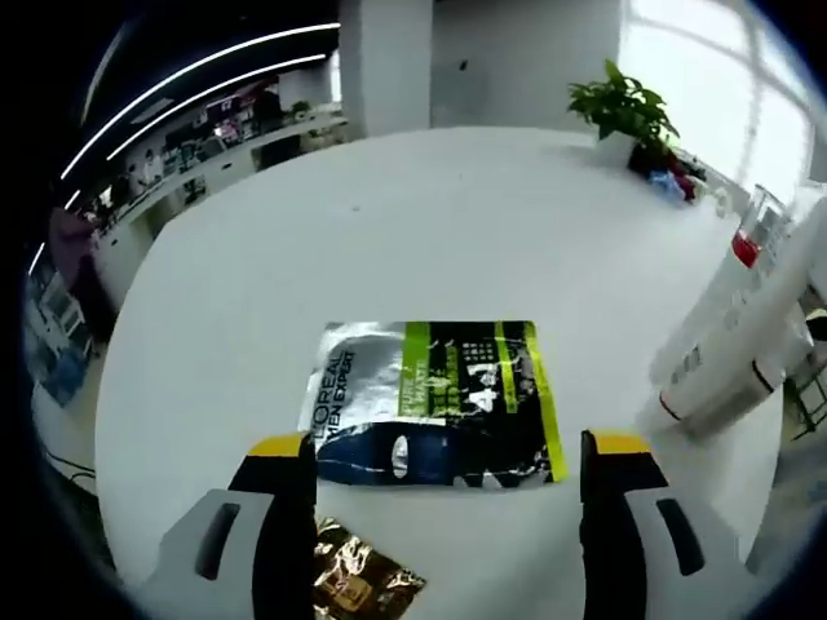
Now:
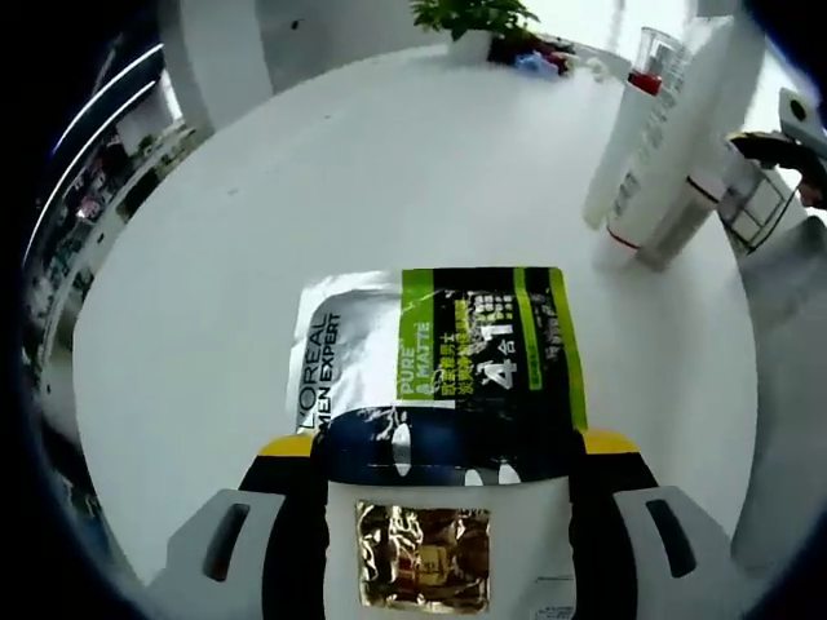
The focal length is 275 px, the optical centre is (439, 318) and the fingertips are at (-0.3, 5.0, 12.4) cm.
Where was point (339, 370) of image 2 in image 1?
[351, 393]
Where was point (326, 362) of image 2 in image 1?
[340, 387]
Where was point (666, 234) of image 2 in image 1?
[711, 412]
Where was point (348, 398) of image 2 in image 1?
[356, 415]
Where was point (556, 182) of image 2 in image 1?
[641, 322]
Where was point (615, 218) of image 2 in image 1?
[670, 386]
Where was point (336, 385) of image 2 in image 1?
[347, 405]
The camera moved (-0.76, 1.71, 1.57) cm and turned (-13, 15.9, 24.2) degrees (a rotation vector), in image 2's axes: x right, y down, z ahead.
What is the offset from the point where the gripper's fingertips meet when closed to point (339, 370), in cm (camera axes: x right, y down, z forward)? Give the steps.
In image 1: (351, 393)
Lens distortion: too large to triangulate
Depth by eye ≈ 13.7 cm
Right of the camera ≈ -5.3 cm
Down from the camera ≈ 2.7 cm
Offset = (right, down, depth) - fingertips = (-5.3, 2.7, 13.7) - (-0.3, 5.0, 12.4) = (-5.0, -2.3, 1.3) cm
Between the fingers? no
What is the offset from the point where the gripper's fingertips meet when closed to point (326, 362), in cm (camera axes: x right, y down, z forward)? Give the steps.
In image 1: (340, 387)
Lens distortion: too large to triangulate
Depth by eye ≈ 13.8 cm
Right of the camera ≈ -6.1 cm
Down from the camera ≈ 2.4 cm
Offset = (right, down, depth) - fingertips = (-6.1, 2.4, 13.8) - (-0.3, 5.0, 12.4) = (-5.8, -2.6, 1.4) cm
Between the fingers? no
